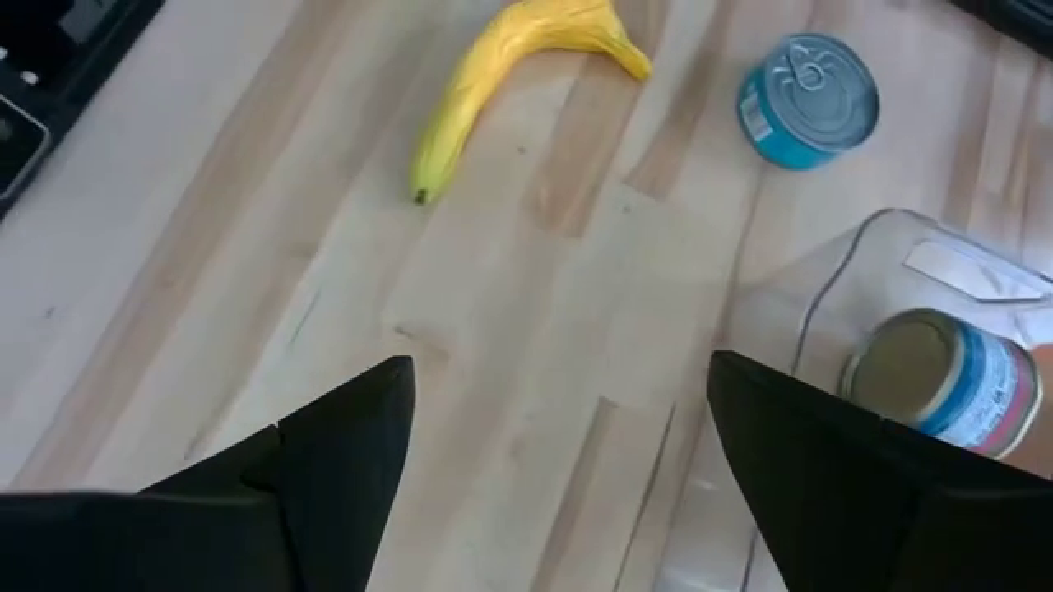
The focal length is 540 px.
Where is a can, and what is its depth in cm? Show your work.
Location: (810, 89)
Endpoints: (760, 153), (857, 56)
Apparent size = sqrt((857 - 760)^2 + (153 - 56)^2) = 137 px
Actual size: about 9.1 cm
Depth = focal length * actual size / apparent size = 540 * 9.1 / 137 = 35.9 cm
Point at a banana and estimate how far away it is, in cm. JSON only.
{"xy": [576, 25], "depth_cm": 32.5}
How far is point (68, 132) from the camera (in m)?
0.277
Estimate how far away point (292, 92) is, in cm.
30.6
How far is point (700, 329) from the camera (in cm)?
32.9
